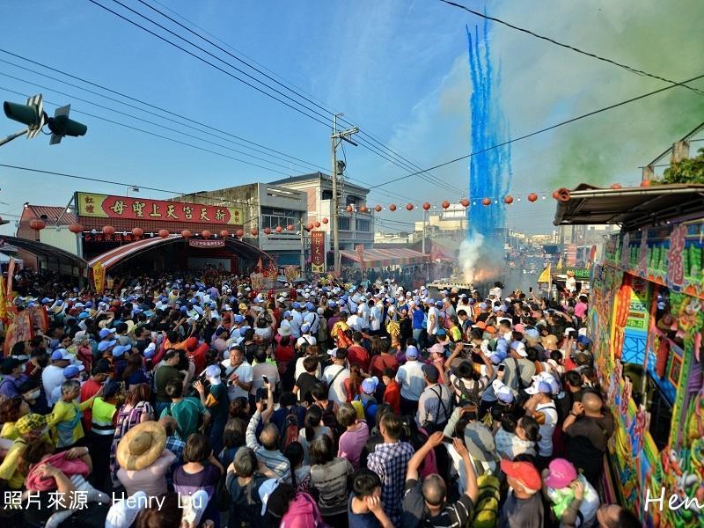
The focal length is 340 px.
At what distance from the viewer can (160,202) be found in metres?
21.2

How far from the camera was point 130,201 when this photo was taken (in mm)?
19846

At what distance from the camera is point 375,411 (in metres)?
4.09

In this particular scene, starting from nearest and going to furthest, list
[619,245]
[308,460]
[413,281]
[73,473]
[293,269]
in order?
[73,473]
[308,460]
[619,245]
[293,269]
[413,281]

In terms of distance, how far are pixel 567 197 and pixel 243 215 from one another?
25.3 meters

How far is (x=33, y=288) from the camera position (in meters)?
14.5

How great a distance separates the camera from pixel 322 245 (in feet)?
77.6

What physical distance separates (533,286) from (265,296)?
103 ft

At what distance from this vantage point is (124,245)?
2031 centimetres

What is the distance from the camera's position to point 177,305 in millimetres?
9964

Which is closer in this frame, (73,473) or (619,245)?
(73,473)

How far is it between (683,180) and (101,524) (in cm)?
1500

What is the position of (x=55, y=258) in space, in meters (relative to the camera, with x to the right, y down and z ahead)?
(-17.12, -0.32, 19.68)

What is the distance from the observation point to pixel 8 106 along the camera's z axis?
16.1ft

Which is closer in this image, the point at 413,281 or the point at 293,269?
the point at 293,269

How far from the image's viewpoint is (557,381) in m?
4.41

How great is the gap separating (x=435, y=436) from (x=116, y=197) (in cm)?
2188

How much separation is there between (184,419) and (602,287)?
7.50 m

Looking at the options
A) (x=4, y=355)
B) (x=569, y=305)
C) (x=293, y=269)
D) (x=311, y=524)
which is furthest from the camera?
(x=293, y=269)

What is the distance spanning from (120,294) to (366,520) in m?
15.5

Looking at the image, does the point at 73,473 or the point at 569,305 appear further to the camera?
the point at 569,305

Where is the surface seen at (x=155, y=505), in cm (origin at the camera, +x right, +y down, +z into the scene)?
(-139, 171, 241)

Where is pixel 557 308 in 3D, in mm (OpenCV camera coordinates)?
(6347, 1377, 10742)
